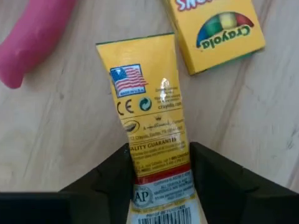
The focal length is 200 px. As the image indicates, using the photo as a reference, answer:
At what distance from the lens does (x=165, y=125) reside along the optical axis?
0.319 ft

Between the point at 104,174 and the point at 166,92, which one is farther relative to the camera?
the point at 166,92

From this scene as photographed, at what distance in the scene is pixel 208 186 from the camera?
0.082 meters

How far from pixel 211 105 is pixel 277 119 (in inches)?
1.49

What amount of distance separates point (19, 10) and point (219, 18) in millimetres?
109

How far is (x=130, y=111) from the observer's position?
95 millimetres

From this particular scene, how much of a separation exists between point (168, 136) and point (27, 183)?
0.291 feet

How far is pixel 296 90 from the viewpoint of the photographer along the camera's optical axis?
115mm

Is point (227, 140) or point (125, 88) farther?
point (227, 140)

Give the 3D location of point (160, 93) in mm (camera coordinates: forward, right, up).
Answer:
(97, 5, 9)

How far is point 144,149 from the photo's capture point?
0.313 ft

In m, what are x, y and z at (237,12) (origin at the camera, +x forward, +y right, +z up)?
(0.102, 0.044, 0.050)

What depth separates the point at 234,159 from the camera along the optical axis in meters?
0.117

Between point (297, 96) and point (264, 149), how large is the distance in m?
0.035

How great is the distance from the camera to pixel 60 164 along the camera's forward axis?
115mm

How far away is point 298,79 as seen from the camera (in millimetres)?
115

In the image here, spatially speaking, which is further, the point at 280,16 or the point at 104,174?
the point at 280,16
